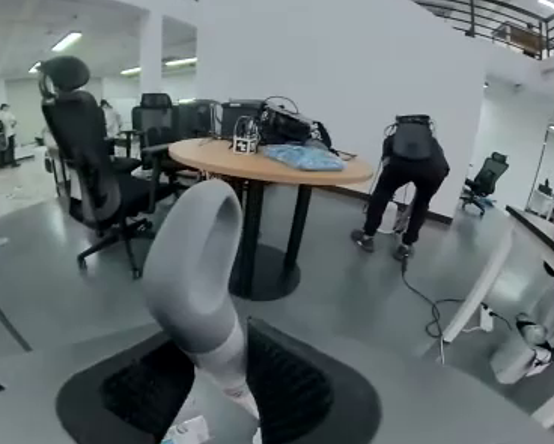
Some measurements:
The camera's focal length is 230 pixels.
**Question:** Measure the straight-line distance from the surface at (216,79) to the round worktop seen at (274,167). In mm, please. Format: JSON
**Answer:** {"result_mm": 3235}

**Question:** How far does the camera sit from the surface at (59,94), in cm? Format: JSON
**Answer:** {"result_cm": 60.4}

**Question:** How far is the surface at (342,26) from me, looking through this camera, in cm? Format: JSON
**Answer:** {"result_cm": 235.6}

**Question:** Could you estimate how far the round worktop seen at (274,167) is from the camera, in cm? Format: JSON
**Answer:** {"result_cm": 78.6}

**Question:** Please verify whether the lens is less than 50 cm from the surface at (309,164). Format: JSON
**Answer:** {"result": false}

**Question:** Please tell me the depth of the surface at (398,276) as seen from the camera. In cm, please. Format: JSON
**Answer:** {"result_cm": 165.7}

